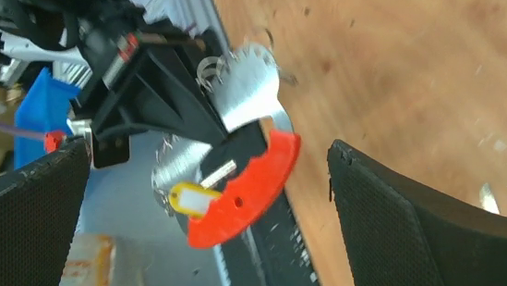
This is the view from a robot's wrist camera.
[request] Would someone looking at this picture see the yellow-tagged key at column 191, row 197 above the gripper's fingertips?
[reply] No.
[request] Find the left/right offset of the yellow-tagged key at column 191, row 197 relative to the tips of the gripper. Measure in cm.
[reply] From here, 1.6cm to the left.
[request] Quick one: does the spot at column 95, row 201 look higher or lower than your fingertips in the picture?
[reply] The spot at column 95, row 201 is lower in the picture.
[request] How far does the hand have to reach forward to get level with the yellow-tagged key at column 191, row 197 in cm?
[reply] The yellow-tagged key at column 191, row 197 is 3.8cm ahead.
